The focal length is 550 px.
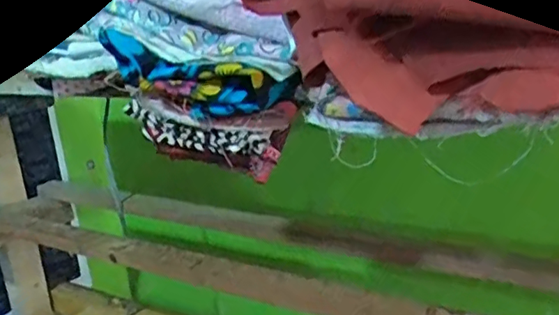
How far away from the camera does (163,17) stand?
1.644ft

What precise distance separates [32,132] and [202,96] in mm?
732

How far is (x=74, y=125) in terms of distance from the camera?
46.57 inches

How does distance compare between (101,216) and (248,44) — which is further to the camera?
(101,216)

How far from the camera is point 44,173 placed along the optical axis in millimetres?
1096

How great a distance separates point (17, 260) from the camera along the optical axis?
3.228 ft

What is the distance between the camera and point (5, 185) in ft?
3.15

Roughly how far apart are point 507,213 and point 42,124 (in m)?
0.91

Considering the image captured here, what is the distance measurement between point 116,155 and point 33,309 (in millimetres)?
371

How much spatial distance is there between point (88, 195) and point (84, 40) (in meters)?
0.70

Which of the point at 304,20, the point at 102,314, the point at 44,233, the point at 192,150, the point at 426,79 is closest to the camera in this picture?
the point at 426,79

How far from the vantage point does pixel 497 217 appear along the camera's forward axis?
1.03 metres

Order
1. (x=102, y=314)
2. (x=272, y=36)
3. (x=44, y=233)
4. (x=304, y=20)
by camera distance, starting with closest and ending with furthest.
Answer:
(x=304, y=20), (x=272, y=36), (x=44, y=233), (x=102, y=314)

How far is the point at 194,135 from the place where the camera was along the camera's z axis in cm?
51.8

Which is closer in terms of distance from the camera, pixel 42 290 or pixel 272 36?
pixel 272 36

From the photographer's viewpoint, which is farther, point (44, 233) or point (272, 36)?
point (44, 233)

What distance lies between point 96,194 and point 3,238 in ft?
1.03

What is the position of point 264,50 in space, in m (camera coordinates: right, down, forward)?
(-0.012, -0.087, 0.444)

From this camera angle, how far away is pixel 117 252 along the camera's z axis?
2.264 feet

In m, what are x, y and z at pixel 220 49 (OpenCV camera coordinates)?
(-0.050, -0.092, 0.467)

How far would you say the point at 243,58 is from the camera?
442 mm

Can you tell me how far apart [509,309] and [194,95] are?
22.38 inches

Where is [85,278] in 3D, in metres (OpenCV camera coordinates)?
(-0.432, 0.269, 1.218)
